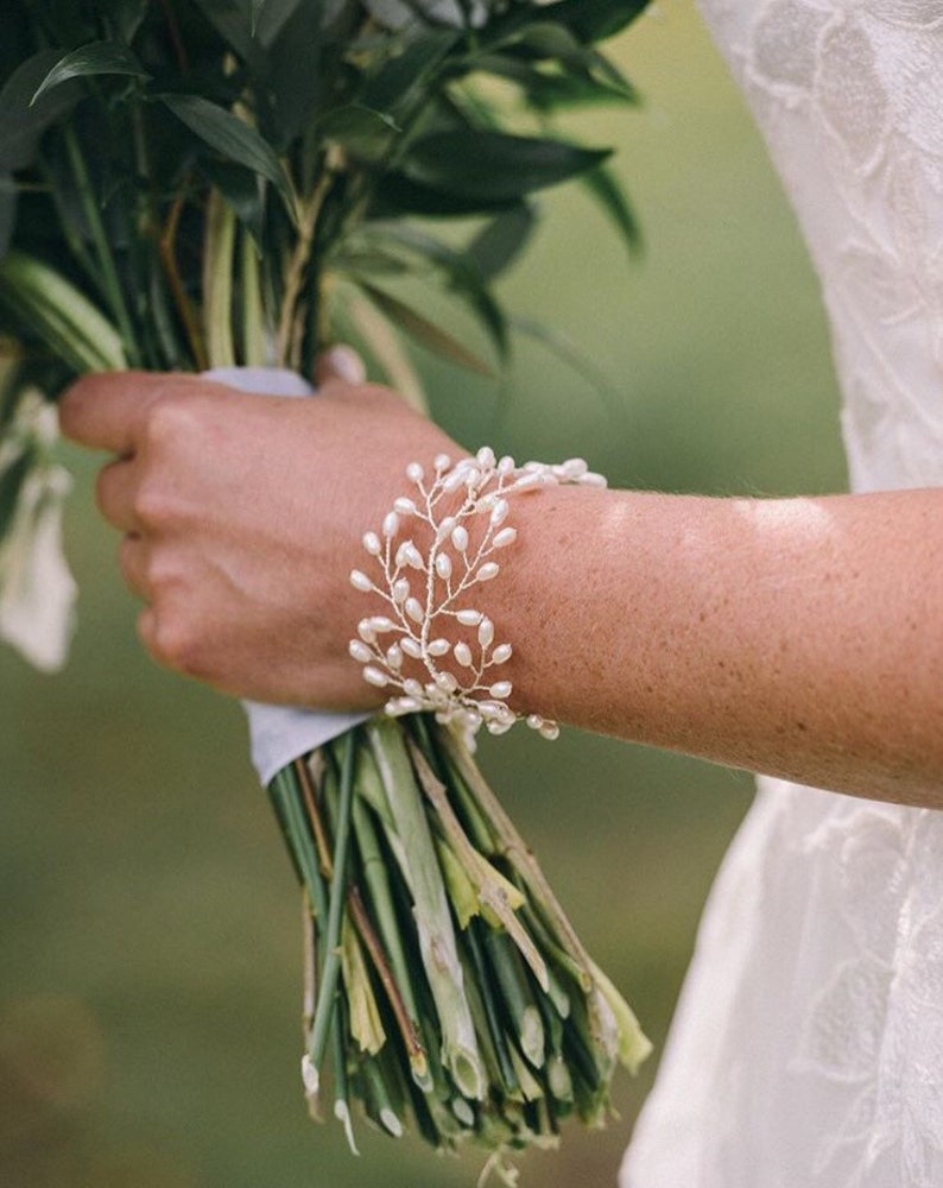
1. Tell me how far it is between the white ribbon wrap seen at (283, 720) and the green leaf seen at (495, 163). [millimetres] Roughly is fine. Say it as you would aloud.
one hundred eighty millimetres
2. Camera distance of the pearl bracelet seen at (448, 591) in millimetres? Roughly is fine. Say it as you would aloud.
four hundred eighty-six millimetres
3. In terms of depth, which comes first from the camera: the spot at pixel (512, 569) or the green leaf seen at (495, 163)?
the spot at pixel (512, 569)
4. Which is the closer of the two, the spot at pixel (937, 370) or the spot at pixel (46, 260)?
the spot at pixel (937, 370)
